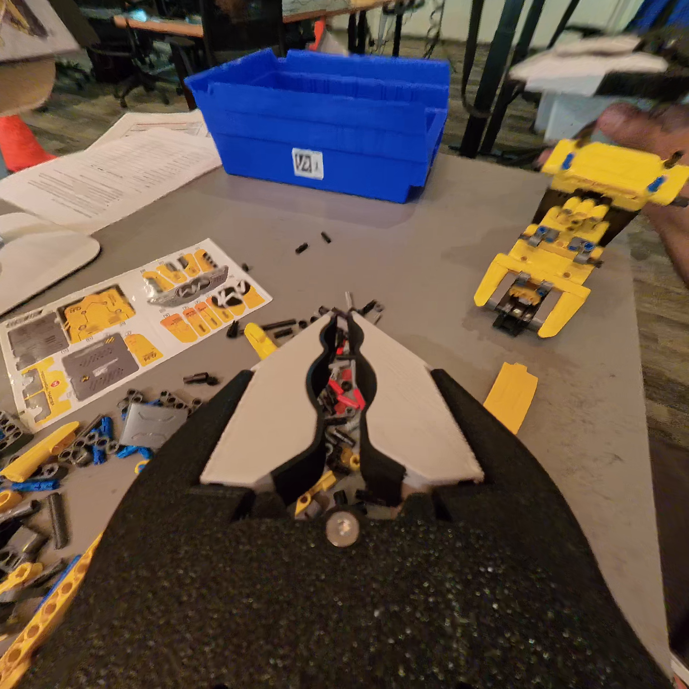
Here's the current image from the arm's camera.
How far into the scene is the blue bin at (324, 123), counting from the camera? The blue bin at (324, 123) sits about 323mm away.
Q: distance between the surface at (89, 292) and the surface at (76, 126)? Around 3639mm.
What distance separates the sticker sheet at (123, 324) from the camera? 248mm, roughly.
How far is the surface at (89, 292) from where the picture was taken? That's 271mm.
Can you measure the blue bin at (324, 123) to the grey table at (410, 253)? About 176mm.
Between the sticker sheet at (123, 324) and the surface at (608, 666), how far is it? The distance is about 313mm.
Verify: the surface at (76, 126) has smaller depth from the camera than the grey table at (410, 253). no
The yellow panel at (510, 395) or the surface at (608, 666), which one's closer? the surface at (608, 666)
